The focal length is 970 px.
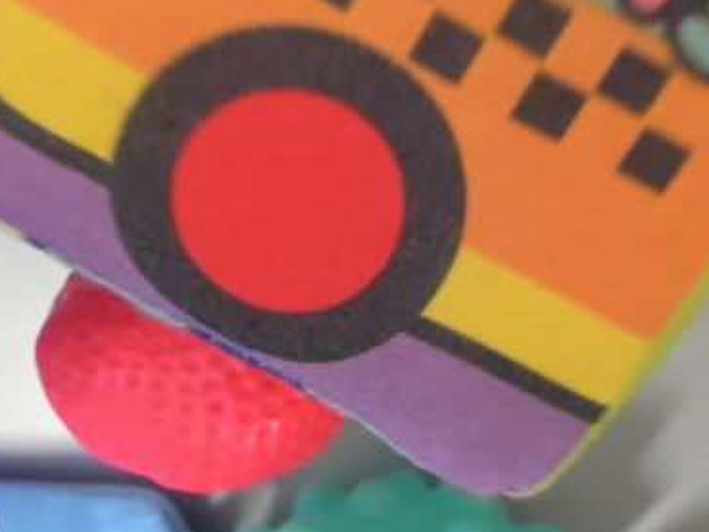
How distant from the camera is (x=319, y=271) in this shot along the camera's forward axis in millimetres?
73

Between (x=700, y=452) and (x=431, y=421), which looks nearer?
(x=431, y=421)

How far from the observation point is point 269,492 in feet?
0.564

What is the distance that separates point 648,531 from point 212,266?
0.128 meters

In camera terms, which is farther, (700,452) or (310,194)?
(700,452)

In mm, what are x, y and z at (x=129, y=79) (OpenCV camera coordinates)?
(-16, -13, 69)

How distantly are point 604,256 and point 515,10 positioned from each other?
1.9 cm

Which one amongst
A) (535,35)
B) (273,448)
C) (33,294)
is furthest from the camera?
(33,294)

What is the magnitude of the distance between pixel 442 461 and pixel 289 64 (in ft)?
0.110

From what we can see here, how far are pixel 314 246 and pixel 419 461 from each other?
2.0 centimetres

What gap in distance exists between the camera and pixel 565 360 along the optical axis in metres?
0.074

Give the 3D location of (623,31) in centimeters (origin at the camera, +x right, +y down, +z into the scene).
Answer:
(1.8, -1.6, 6.6)

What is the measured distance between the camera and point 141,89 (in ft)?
0.226

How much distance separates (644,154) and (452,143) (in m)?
0.014

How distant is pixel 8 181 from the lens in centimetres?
7.2

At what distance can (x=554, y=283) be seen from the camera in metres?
0.072

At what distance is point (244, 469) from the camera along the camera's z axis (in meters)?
0.130

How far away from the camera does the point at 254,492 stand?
172 millimetres

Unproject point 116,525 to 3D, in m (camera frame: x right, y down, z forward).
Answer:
(-0.038, 0.042, 0.161)

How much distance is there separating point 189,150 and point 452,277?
21 mm

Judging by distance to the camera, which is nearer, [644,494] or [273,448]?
[273,448]

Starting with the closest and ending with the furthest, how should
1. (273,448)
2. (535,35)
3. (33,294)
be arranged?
(535,35) → (273,448) → (33,294)

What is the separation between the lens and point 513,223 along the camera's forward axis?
0.232ft
